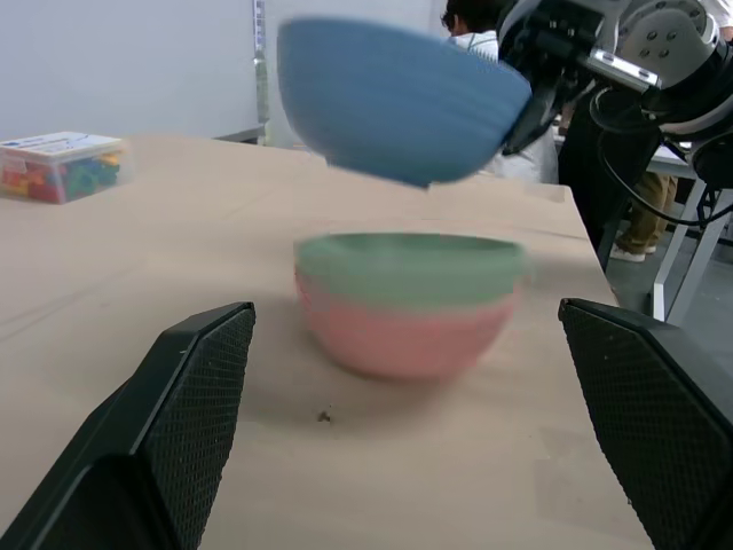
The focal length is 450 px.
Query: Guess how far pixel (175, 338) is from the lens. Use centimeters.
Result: 7.5 centimeters
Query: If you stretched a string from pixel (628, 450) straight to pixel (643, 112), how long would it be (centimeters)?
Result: 35.9 centimeters
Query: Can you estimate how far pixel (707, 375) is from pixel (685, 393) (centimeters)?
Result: 0.4 centimeters
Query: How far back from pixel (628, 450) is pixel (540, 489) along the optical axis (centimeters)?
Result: 12.9 centimeters
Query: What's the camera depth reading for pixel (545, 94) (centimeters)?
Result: 24.0 centimeters
